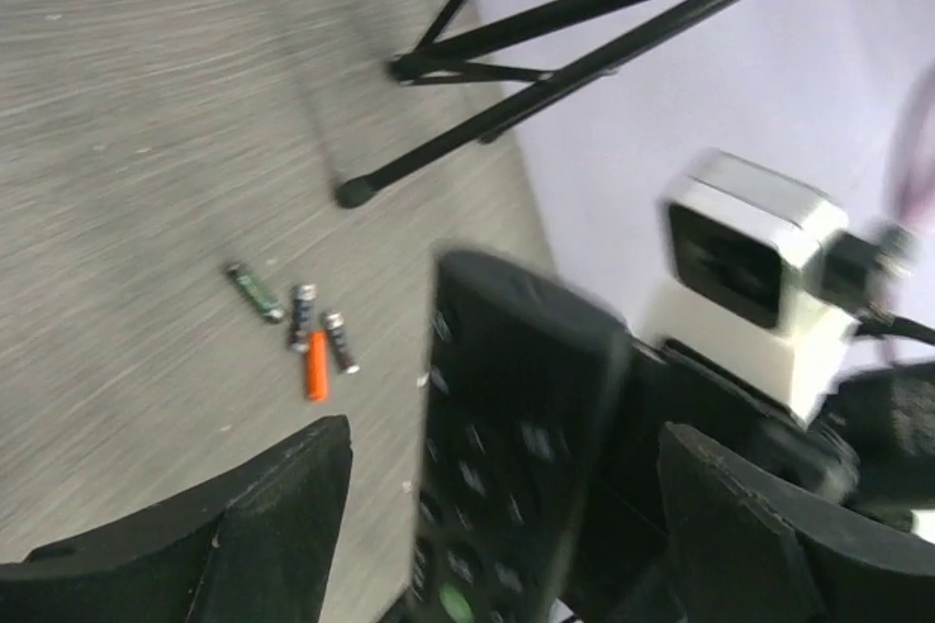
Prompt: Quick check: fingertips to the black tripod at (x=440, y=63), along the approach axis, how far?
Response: approximately 38.5 cm

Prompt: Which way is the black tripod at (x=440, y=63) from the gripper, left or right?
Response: left

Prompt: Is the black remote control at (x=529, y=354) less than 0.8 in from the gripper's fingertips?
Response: no

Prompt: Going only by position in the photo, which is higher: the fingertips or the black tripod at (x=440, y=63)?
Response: the black tripod at (x=440, y=63)

